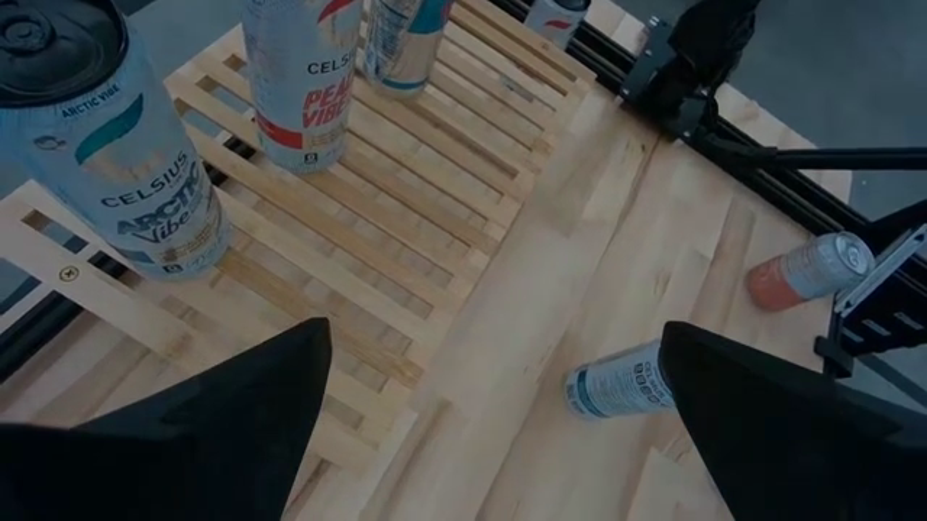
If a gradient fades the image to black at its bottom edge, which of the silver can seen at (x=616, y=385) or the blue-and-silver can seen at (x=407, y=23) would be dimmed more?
The silver can
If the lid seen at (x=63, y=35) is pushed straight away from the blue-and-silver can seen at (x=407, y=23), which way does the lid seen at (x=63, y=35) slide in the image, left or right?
Left
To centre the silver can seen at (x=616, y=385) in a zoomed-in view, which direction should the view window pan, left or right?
Right
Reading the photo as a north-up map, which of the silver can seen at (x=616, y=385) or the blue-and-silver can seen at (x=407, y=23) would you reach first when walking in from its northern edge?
The blue-and-silver can
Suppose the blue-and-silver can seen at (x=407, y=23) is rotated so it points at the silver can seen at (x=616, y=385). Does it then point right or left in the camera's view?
Right
